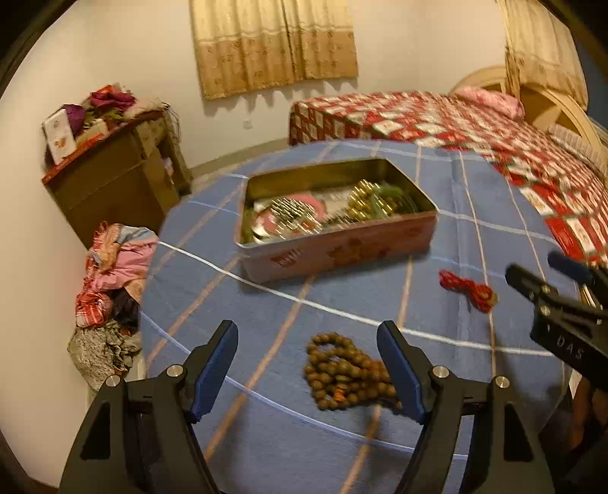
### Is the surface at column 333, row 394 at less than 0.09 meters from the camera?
No.

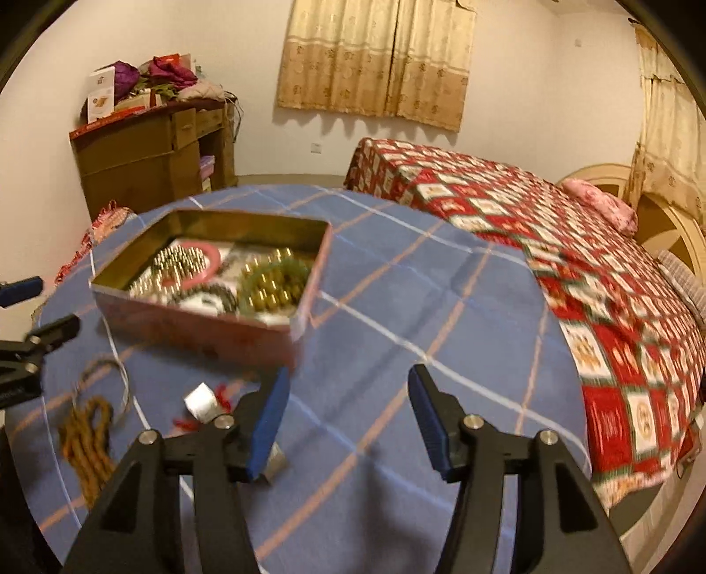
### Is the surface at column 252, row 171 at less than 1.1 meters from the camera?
No.

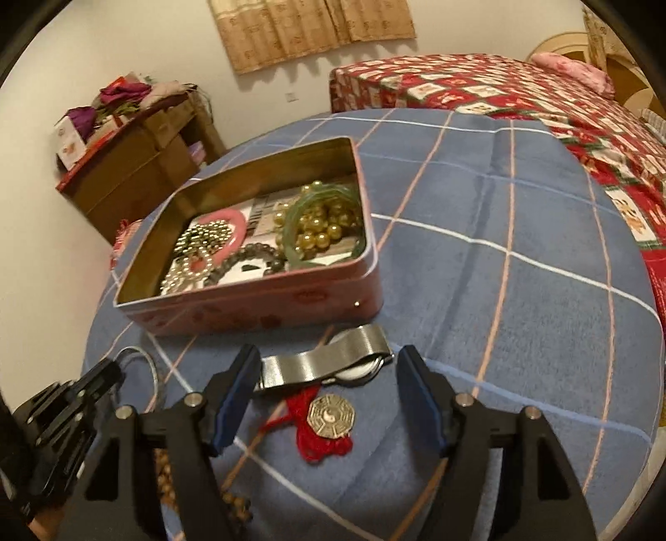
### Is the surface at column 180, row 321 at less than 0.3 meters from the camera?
Yes.

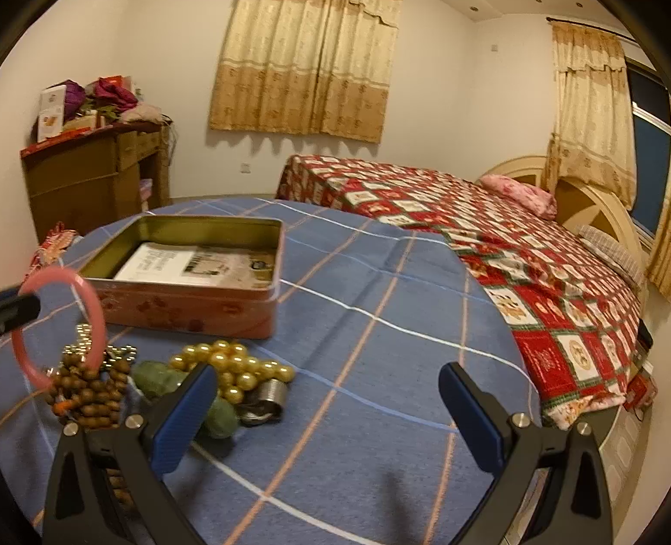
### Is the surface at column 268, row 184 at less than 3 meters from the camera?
Yes.

